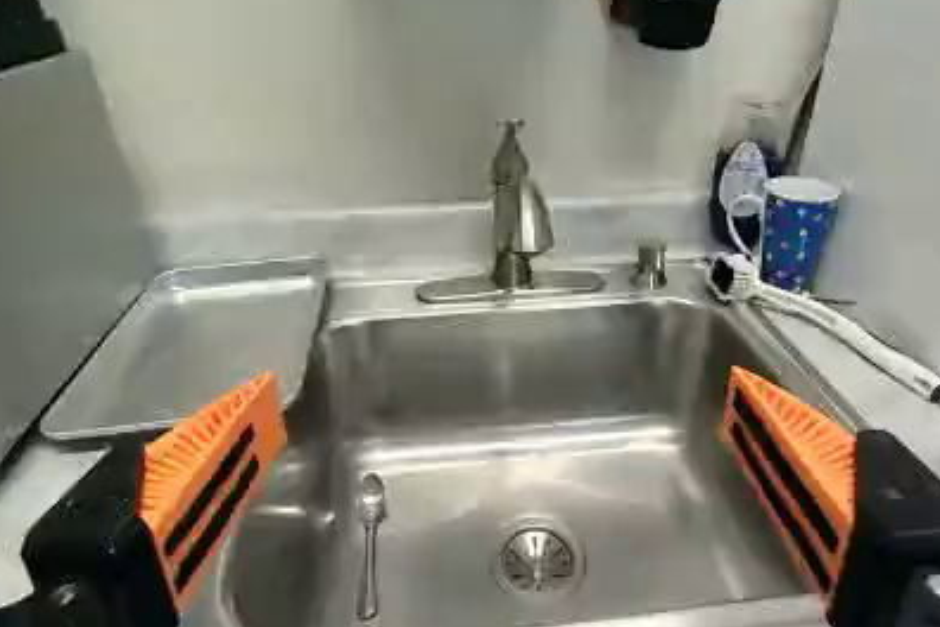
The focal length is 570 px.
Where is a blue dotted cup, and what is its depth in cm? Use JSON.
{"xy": [801, 203], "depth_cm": 69.3}
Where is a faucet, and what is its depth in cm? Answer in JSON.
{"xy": [521, 214], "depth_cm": 53.2}
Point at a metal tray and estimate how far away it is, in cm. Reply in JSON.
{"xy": [217, 326], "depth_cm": 72.5}
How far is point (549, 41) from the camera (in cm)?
74.6
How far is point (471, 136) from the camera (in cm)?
79.5
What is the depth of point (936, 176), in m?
0.57
